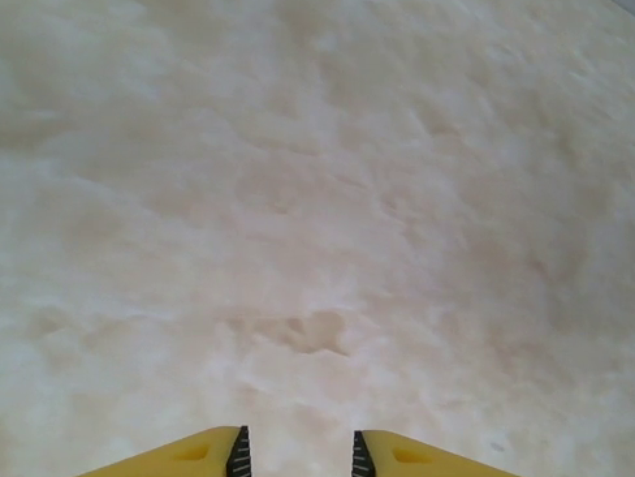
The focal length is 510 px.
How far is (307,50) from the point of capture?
1.184 feet

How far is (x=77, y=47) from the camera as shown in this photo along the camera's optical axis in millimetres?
279

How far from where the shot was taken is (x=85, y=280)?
250 millimetres

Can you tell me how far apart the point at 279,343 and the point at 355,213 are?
0.343 ft

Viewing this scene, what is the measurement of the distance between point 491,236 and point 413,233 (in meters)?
0.08

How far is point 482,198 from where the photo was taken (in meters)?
0.41

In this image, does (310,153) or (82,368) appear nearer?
(82,368)

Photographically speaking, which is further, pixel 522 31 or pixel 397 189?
pixel 522 31

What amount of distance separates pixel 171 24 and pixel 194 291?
163 mm

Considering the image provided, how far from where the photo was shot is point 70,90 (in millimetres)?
271

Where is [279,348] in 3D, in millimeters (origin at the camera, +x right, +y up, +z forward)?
(-22, -64, 292)

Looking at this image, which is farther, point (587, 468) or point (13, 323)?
point (587, 468)

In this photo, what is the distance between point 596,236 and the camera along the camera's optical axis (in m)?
0.48

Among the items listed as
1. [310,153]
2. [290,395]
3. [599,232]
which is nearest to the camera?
[290,395]

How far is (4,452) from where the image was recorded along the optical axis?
215mm

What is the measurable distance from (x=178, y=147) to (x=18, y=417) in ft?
0.53

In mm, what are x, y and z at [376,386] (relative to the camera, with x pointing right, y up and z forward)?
(37, -93, 318)

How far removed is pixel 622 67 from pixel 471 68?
249 millimetres

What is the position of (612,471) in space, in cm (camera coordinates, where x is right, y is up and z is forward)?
(23.8, -18.8, 40.8)

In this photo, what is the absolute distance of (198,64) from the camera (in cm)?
31.4

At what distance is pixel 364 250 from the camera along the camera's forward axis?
34.1cm

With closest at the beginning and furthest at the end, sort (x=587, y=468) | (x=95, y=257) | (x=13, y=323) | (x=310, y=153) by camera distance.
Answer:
1. (x=13, y=323)
2. (x=95, y=257)
3. (x=310, y=153)
4. (x=587, y=468)

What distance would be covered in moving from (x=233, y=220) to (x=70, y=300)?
0.10 m
